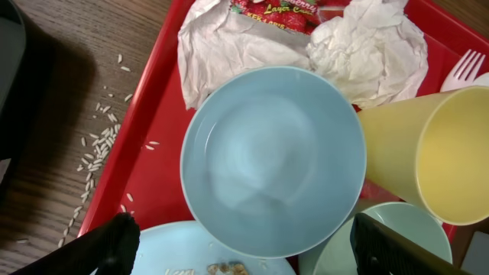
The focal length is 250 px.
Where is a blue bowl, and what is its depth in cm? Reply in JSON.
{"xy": [272, 160], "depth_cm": 19.7}
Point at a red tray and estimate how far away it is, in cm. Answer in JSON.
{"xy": [156, 114], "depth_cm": 17.9}
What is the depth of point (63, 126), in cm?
17.0
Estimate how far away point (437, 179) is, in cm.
17.5
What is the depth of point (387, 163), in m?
0.15
